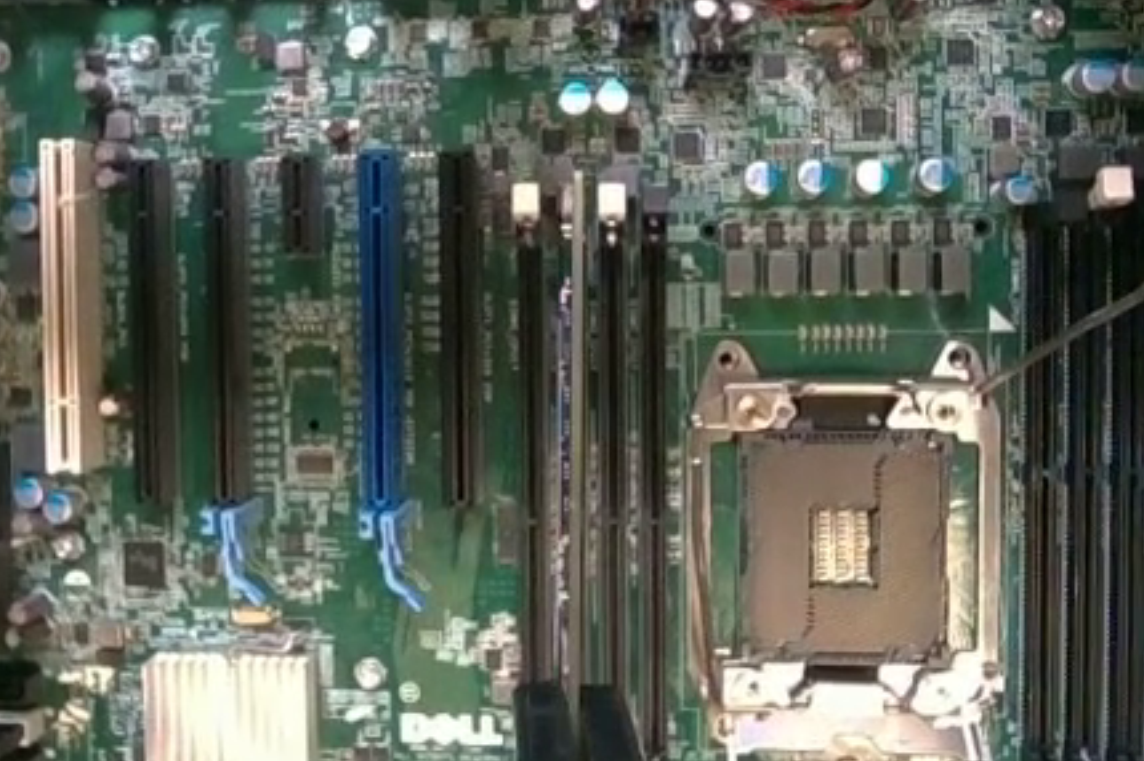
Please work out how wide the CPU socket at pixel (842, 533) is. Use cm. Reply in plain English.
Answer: From the image, the width of the CPU socket at pixel (842, 533) is estimated at 8cm.
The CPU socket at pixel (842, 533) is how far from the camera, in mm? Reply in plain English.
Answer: Relative to the camera, the CPU socket at pixel (842, 533) sits at a depth of 263mm.
